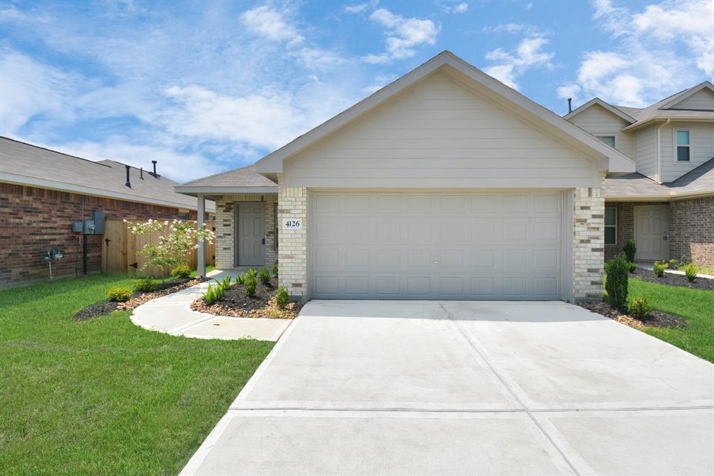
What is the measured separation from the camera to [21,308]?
753 centimetres

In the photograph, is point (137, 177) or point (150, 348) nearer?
point (150, 348)

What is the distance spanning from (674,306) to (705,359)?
134 inches

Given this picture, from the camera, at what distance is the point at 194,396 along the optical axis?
372cm

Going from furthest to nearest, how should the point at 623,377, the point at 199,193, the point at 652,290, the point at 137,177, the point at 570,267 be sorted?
the point at 137,177 > the point at 199,193 > the point at 652,290 > the point at 570,267 > the point at 623,377

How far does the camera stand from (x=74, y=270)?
12625 millimetres

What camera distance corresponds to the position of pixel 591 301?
7.79 meters

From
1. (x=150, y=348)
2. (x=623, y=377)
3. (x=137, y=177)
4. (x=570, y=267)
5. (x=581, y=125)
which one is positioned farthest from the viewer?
(x=137, y=177)

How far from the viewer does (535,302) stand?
7992 millimetres

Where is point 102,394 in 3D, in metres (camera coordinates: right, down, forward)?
(-2.57, 1.58, 3.74)

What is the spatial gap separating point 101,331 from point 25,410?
262cm

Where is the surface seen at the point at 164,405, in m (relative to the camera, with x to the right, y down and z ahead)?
(-1.82, 1.60, 3.51)

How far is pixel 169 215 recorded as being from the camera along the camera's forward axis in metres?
18.5

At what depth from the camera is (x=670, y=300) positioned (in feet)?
27.3

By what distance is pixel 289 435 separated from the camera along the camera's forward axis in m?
3.05

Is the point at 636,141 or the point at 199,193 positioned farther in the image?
the point at 636,141

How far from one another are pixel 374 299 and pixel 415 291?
0.92m

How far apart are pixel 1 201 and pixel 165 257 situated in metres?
4.38

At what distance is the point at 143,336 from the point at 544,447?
545 cm

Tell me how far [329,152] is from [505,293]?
489 centimetres

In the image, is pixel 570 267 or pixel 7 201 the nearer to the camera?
pixel 570 267

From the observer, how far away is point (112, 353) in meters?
4.89

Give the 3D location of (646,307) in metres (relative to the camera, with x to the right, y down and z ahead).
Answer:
(5.21, 1.26, 6.67)
